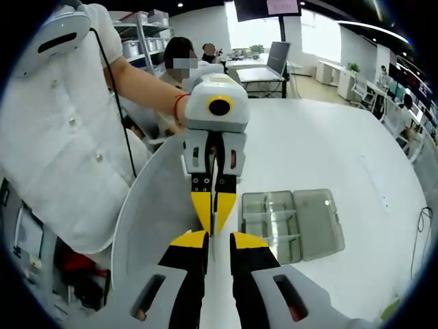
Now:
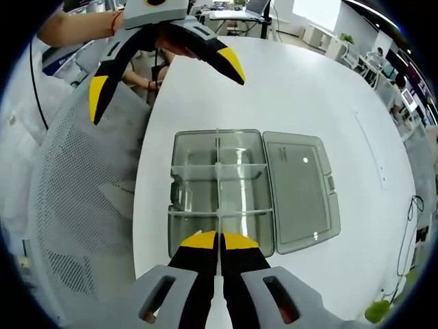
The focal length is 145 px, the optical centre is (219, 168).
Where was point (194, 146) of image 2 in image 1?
[250, 201]
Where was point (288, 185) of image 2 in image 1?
[308, 222]
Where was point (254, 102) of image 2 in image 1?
[285, 167]
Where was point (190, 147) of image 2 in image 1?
[248, 202]
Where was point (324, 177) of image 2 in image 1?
[332, 214]
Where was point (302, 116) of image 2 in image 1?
[318, 173]
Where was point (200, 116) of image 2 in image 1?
[250, 180]
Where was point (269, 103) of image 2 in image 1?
[295, 167]
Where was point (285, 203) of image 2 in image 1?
[307, 232]
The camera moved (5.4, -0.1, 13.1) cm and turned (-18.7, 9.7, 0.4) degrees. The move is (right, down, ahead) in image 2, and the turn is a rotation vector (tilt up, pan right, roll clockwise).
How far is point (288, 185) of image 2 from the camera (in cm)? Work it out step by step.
Match in image 1: (308, 222)
Lens distortion: too large to triangulate
Estimated depth ~ 17.9 cm
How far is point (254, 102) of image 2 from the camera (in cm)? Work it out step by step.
Match in image 1: (285, 167)
Lens distortion: too large to triangulate
Estimated depth ~ 27.2 cm
